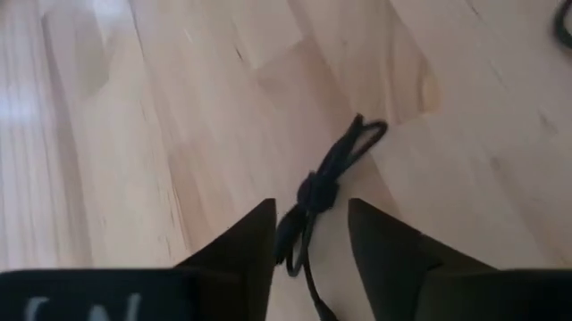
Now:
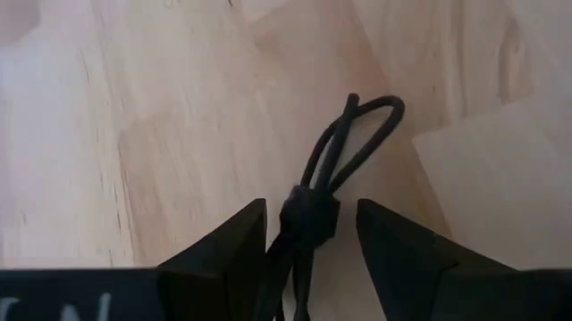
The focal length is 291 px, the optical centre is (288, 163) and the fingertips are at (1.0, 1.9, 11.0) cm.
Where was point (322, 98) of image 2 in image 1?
[307, 119]
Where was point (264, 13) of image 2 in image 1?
[264, 64]
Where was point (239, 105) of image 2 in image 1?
[251, 128]
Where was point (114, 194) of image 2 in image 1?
[168, 198]
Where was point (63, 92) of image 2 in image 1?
[127, 127]
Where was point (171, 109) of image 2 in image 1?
[204, 134]
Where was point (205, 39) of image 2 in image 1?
[225, 84]
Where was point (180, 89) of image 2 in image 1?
[209, 120]
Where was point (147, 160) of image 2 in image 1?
[189, 170]
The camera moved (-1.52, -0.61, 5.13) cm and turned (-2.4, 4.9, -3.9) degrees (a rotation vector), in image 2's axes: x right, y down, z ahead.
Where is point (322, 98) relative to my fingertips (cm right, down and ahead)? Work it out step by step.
In image 1: (307, 119)
Lens distortion: small
With the camera's turn undone = (307, 119) rotated by (2.4, -4.9, 3.9) degrees = (286, 107)
Parallax in x = 286 − 322 = -36 px
Pixels from centre = 286 − 288 = -2 px
Depth = (focal length × move right − pixels from centre × move ahead) ÷ parallax = (291 × (-1.52) − (-2) × 5.13) ÷ (-36) = (-442.32 − (-10.26)) ÷ (-36) = -432.06 ÷ (-36) = 12.0 cm
Right of the camera = (x − centre x) × depth ÷ focal length = (322 − 288) × 12.0 ÷ 291 = 1.4 cm
Down from the camera = (y − centre y) × depth ÷ focal length = (98 − 163) × 12.0 ÷ 291 = -2.7 cm
Offset = (right, down, depth) − fingertips = (1.4, -2.7, 12.0) − (1.0, 1.9, 11.0) = (0.4, -4.6, 1.0) cm
Between the fingers? no
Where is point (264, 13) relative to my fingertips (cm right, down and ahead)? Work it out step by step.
In image 1: (264, 64)
Lens distortion: small
With the camera's turn undone = (264, 64) rotated by (2.4, -4.9, 3.9) degrees = (246, 47)
Parallax in y = 47 − 13 = 34 px
Pixels from centre = 47 − 163 = -116 px
Depth = (focal length × move down − pixels from centre × move ahead) ÷ parallax = (291 × (-0.61) − (-116) × 5.13) ÷ 34 = (-177.51 − (-595.08)) ÷ 34 = 417.57 ÷ 34 = 12.3 cm
Right of the camera = (x − centre x) × depth ÷ focal length = (264 − 288) × 12.3 ÷ 291 = -1.0 cm
Down from the camera = (y − centre y) × depth ÷ focal length = (13 − 163) × 12.3 ÷ 291 = -6.3 cm
Offset = (right, down, depth) − fingertips = (-1.0, -6.3, 12.3) − (1.0, 1.9, 11.0) = (-2.0, -8.2, 1.3) cm
Between the fingers? no
